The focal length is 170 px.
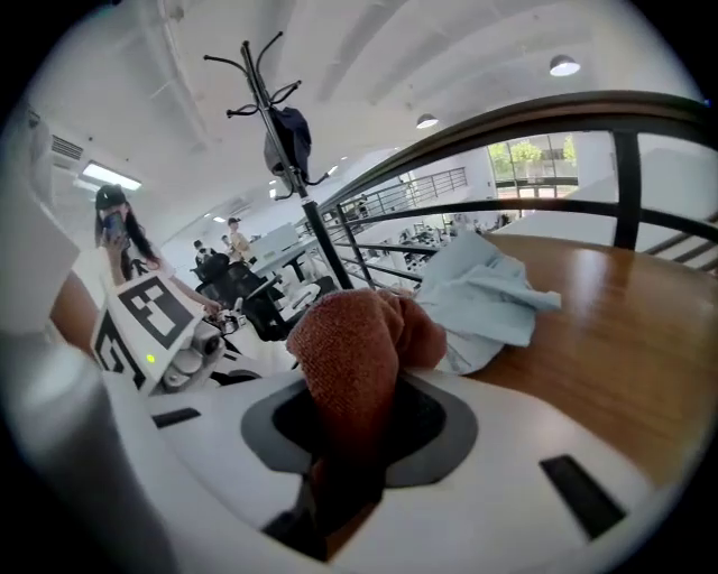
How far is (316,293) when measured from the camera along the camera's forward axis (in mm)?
1156

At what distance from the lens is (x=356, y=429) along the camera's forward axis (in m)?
0.068

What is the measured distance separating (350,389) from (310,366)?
20mm

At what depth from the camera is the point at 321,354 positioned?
0.069 m

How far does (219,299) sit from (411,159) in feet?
4.799

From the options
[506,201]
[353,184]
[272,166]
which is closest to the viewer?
[506,201]

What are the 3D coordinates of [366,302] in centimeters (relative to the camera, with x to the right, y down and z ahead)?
(0.3, 1.0, 8.1)

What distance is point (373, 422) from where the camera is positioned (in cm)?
7.1

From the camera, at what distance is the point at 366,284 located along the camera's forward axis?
173.8cm

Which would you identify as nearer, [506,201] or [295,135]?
[506,201]

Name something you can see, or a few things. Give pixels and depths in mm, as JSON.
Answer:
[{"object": "cloth", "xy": [352, 348], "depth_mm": 70}]

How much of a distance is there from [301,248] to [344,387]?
1496mm

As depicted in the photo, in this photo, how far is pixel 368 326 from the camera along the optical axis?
7.5cm

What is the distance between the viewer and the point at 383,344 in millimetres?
76

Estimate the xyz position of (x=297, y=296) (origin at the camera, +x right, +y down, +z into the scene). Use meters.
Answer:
(-0.464, 0.112, 1.211)

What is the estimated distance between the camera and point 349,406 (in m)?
0.068

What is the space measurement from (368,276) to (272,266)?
869mm

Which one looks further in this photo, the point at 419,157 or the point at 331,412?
the point at 419,157
